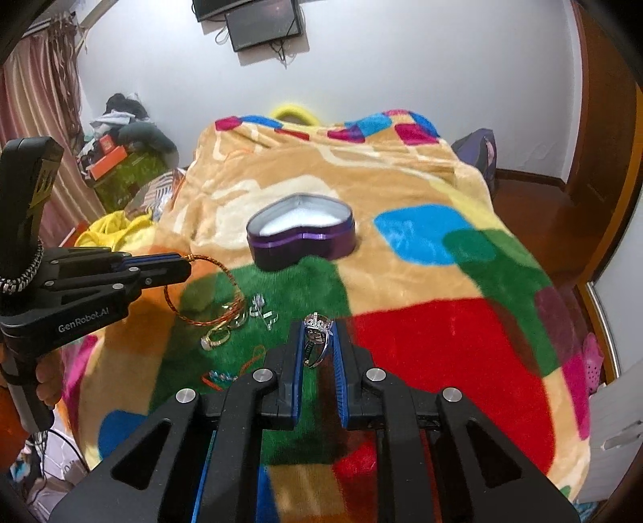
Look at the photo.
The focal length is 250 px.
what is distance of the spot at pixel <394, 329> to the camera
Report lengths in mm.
about 153 mm
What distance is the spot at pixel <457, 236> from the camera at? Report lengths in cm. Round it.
about 22 cm
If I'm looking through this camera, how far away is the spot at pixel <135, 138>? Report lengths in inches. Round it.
about 46 in
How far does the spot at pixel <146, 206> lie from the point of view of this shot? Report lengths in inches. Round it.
about 37 in
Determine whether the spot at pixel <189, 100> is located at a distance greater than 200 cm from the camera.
nope
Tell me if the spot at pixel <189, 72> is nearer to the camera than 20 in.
nope
